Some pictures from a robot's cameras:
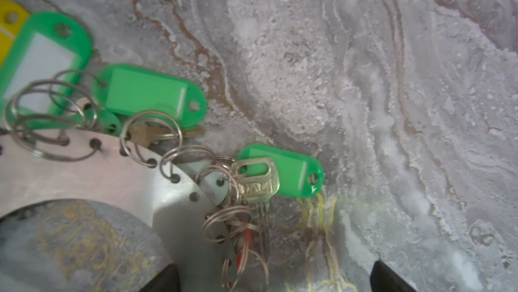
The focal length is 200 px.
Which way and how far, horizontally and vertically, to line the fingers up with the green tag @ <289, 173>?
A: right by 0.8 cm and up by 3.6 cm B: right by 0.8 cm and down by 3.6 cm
A

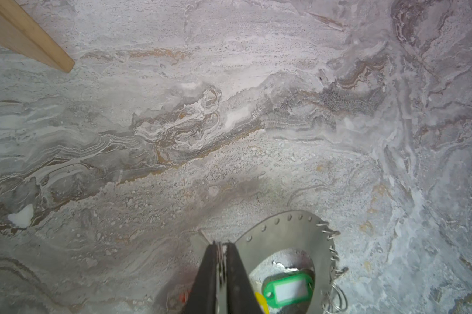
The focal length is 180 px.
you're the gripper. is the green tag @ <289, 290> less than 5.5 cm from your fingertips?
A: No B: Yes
A

